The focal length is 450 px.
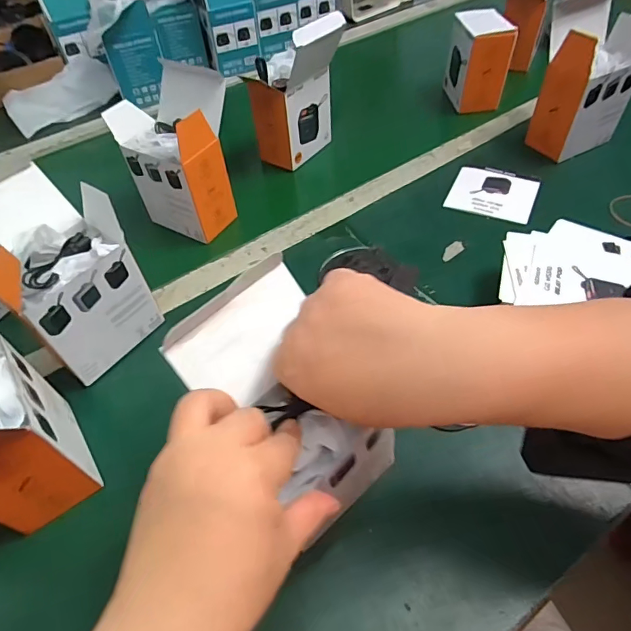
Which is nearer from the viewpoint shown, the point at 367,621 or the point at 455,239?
the point at 367,621

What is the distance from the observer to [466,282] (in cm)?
47.0

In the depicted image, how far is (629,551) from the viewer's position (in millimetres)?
894

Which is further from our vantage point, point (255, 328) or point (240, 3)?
point (240, 3)

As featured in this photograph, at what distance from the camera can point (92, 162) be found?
76.1 cm

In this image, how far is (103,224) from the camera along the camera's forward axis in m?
0.394

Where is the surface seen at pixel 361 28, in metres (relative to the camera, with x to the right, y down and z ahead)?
(0.108, -0.673, 1.045)

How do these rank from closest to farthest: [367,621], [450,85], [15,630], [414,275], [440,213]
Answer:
[367,621], [15,630], [414,275], [440,213], [450,85]

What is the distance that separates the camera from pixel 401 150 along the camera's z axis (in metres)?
0.852

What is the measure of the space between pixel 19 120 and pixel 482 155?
0.738 m

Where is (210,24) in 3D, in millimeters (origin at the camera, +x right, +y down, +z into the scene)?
(-179, -497, 758)

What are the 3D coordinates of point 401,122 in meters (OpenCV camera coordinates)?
(0.161, -0.362, 0.835)

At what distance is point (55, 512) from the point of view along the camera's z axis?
34.1 cm

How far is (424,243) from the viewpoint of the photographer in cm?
52.3

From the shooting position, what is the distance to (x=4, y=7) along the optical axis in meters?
1.669

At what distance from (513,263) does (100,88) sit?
2.394 ft

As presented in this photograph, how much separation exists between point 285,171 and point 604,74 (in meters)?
0.405

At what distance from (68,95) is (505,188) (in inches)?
28.53

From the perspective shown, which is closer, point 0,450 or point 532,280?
point 0,450

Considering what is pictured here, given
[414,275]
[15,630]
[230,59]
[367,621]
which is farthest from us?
[230,59]

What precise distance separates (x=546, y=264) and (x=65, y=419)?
0.452 m

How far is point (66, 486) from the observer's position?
33.1 centimetres

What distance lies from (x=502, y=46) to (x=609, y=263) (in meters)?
0.402
